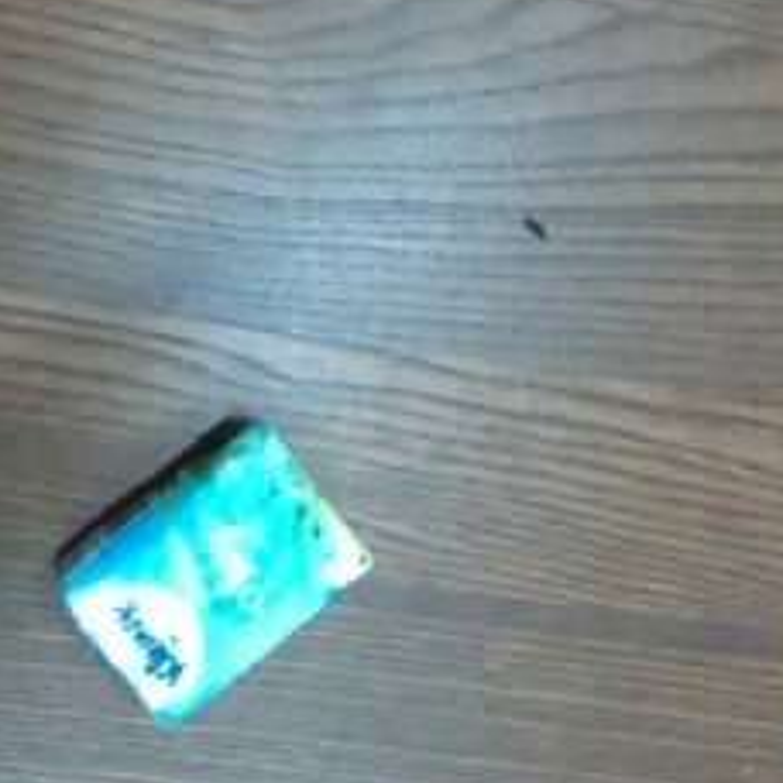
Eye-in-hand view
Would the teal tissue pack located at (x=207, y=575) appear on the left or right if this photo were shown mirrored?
right

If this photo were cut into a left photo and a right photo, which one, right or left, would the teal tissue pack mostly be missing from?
right

